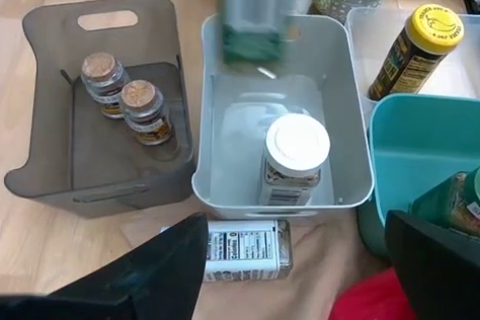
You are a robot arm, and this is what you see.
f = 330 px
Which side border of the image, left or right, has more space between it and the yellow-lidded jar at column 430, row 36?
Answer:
Left.
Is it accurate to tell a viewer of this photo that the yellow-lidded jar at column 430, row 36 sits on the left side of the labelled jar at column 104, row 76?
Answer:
No.
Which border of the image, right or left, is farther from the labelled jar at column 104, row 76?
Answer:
Right.
